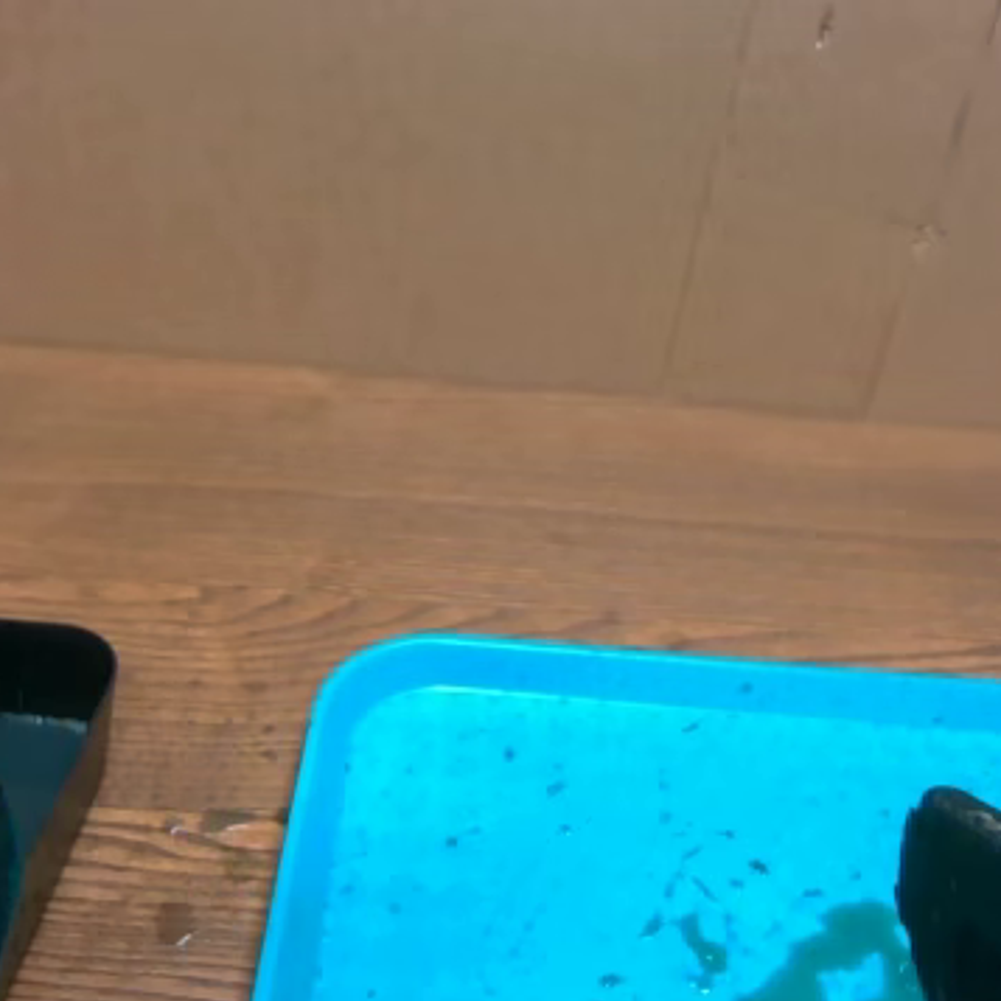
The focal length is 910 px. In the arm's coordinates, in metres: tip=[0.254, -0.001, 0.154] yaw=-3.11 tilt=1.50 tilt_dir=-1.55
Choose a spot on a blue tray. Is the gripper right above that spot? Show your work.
Blue tray: at (598, 822)
Where the gripper would land: below the image
Error right in the image ≈ 0.066 m
Error up in the image ≈ 0.143 m
Image right, in the arm's axes = (cos(yaw), sin(yaw)) = (cos(-3.11), sin(-3.11)) = (-1.000, -0.032)
Image up, in the arm's axes = (-sin(yaw), cos(yaw)) = (0.032, -1.000)
Move = error right × image right + error up × image up = 0.066 × (-1.000, -0.032) + 0.143 × (0.032, -1.000) = (-0.061, -0.145) m
Target = tip + move = (0.254, -0.001) + (-0.061, -0.145) = (0.193, -0.146) m
Length of the move = √((-0.061)² + (-0.145)²) = 0.157 m
Lined up (within 0.02 m)? 0.157 ≥ 0.02, so no
